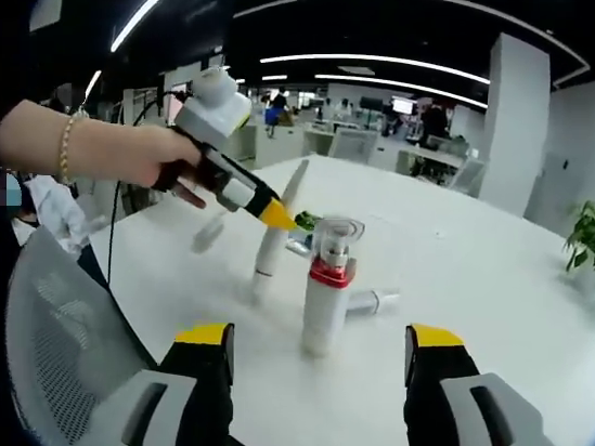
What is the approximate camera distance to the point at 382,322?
29.3 cm

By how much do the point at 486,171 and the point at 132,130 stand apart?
3.09m

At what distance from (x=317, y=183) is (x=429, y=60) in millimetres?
4675

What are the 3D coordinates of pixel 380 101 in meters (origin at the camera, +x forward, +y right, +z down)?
(4.411, 1.858, -2.773)

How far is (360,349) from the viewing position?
0.25 meters

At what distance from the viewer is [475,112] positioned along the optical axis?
3.67 metres

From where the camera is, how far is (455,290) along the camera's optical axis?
34.1 cm

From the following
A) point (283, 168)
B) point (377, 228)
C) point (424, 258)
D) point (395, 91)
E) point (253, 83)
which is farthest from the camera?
point (253, 83)

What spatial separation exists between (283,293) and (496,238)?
68.4 centimetres

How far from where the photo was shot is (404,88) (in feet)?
14.12

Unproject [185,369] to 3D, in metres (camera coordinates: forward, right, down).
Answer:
(0.063, -0.041, 0.053)

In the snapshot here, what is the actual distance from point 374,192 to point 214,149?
67.6 cm

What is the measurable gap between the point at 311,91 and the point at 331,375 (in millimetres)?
6034

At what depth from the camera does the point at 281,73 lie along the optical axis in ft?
16.11

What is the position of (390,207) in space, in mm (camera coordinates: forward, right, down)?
(670, 289, -49)

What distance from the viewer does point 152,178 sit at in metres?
0.21

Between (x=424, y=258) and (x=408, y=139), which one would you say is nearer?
(x=424, y=258)

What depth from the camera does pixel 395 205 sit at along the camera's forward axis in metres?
0.69

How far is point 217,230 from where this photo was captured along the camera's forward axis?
46.7cm

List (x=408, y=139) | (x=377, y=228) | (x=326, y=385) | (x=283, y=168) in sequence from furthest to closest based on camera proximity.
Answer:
(x=408, y=139), (x=283, y=168), (x=377, y=228), (x=326, y=385)

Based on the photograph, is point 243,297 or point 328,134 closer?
point 243,297

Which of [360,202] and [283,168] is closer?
[360,202]

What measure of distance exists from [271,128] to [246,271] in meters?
2.73
